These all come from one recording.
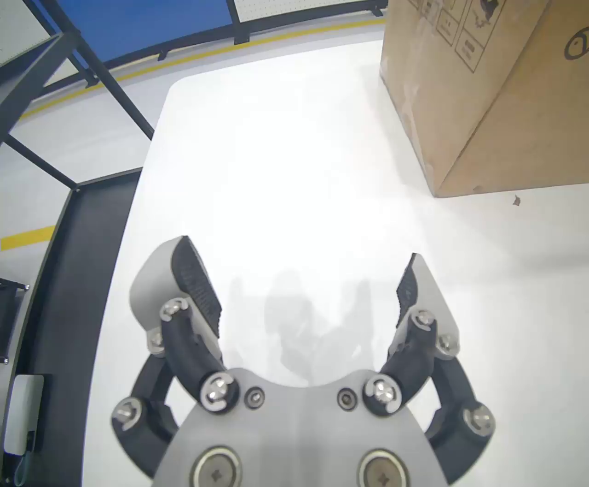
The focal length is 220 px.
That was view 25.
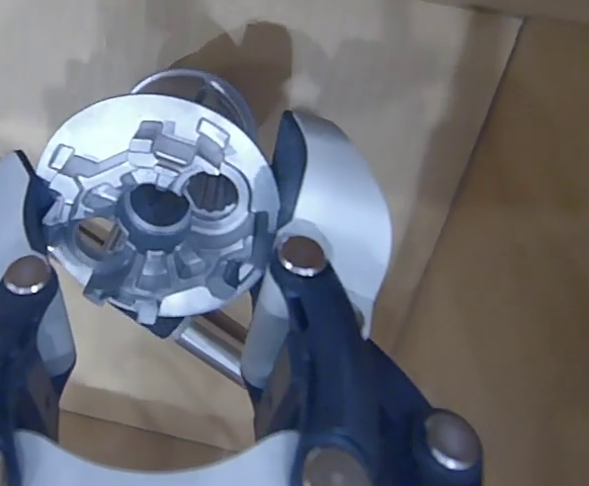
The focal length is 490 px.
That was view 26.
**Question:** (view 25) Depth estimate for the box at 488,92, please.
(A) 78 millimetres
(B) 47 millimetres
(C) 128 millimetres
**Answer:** C

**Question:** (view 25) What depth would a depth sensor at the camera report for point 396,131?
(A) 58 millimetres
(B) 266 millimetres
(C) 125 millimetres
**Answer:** B

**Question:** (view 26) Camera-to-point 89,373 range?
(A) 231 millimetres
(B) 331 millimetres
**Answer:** A

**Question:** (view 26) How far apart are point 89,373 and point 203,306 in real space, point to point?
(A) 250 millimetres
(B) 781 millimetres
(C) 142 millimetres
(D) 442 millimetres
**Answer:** C

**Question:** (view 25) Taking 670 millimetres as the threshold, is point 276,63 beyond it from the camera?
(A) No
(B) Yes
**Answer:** A

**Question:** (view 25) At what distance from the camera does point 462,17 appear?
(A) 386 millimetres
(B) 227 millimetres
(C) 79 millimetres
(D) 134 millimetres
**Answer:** D

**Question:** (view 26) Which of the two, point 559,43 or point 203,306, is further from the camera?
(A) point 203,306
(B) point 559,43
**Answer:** B

